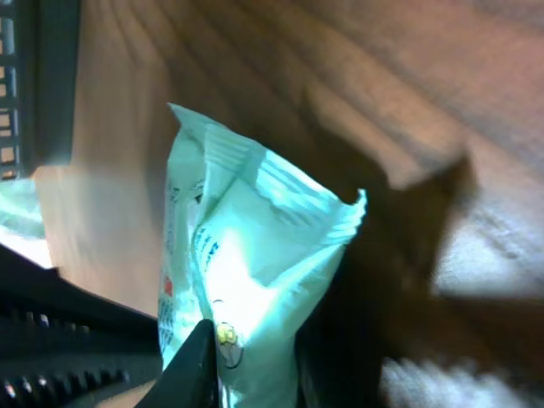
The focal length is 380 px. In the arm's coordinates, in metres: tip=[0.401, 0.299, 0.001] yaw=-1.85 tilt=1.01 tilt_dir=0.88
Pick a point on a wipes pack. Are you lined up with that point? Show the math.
Wipes pack: at (259, 226)
Spot straight below the gripper: (289, 336)
Gap right in the picture ≈ 0.008 m, after correcting for the viewing angle (in raw pixels, the point is left of the landing spot)
Gap up in the picture ≈ 0.031 m
Picture right, in the arm's axes = (cos(yaw), sin(yaw)) = (cos(-1.85), sin(-1.85)) = (-0.276, -0.961)
Picture up, in the arm's axes = (-sin(yaw), cos(yaw)) = (0.961, -0.276)
Move = gap right * picture right + gap up * picture up = 0.008 * (-0.276, -0.961) + 0.031 * (0.961, -0.276) = (0.028, -0.016) m
Goal = tip + move = (0.401, 0.299) + (0.028, -0.016) = (0.429, 0.283) m
Length of the move = sqrt(0.028^2 + (-0.016)^2) = 0.032 m
Lined up (within 0.02 m)? 0.032 >= 0.02, so no
